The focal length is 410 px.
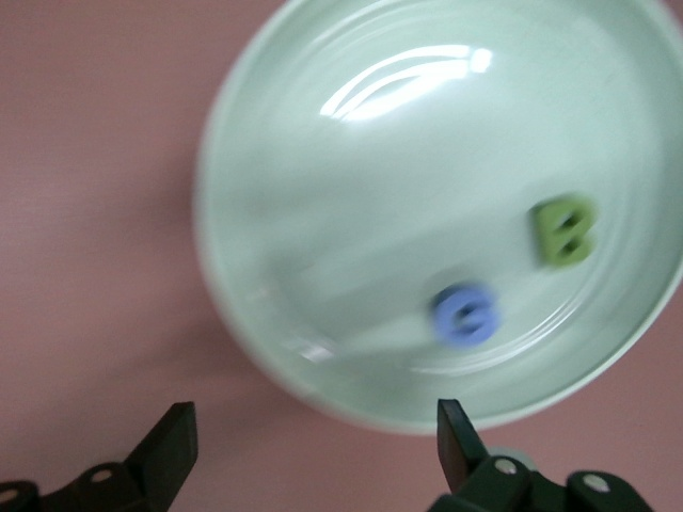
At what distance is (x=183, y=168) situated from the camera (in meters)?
0.182

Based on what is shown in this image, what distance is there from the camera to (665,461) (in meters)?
0.231

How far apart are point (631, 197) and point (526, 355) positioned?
85mm

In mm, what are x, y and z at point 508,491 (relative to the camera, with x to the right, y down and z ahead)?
(38, 54, 95)

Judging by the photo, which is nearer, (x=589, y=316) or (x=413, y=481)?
(x=589, y=316)

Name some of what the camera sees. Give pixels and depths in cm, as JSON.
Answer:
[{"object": "pale green plate", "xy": [352, 161], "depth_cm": 17.9}, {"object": "round blue letter", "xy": [467, 316], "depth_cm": 19.4}]

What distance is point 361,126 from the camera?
17.4cm

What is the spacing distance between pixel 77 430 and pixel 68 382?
3.1 centimetres

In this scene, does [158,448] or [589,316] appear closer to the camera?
[158,448]

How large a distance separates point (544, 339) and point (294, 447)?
0.145m

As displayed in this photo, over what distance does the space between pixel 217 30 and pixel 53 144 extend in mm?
88

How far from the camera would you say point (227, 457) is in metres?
0.232

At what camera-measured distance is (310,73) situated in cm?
16.4

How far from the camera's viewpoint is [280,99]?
166mm

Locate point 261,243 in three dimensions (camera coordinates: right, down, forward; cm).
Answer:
(-3.6, -0.6, 18.4)

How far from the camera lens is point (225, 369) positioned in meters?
0.214

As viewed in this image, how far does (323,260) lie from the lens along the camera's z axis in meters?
0.192

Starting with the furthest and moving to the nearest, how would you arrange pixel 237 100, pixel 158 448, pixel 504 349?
pixel 504 349, pixel 237 100, pixel 158 448
